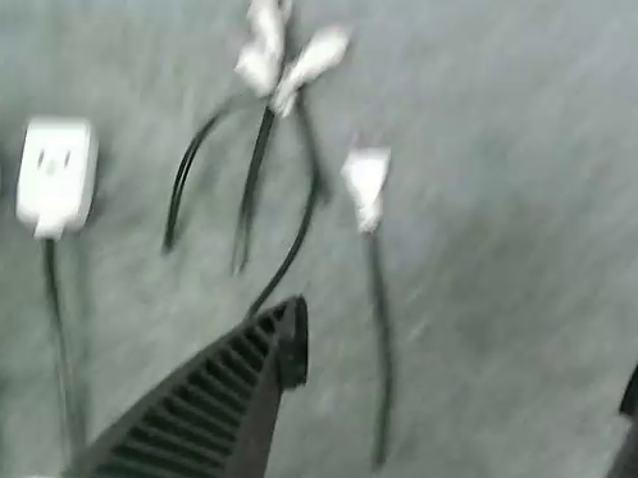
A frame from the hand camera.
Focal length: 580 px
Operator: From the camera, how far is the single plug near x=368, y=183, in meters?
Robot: 0.316
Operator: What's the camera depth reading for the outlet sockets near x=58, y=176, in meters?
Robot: 0.281
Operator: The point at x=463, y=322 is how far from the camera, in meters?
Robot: 0.302
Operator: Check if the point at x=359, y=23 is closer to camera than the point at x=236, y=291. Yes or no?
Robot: no
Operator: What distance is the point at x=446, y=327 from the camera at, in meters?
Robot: 0.301
